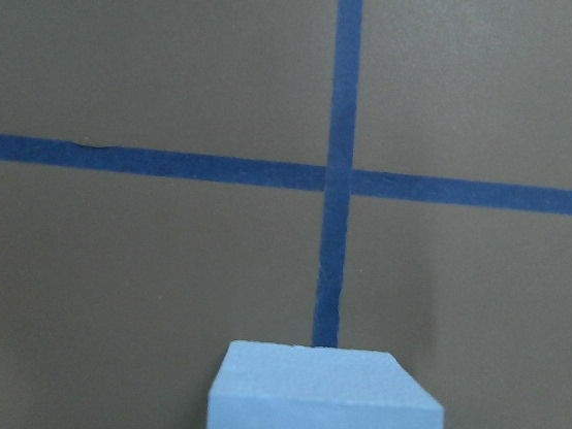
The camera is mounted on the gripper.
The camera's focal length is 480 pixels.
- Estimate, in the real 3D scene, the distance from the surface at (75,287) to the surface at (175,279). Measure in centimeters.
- 3.7 cm
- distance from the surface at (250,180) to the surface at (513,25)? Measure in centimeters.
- 12.2 cm
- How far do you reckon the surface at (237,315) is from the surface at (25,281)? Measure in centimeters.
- 8.1 cm
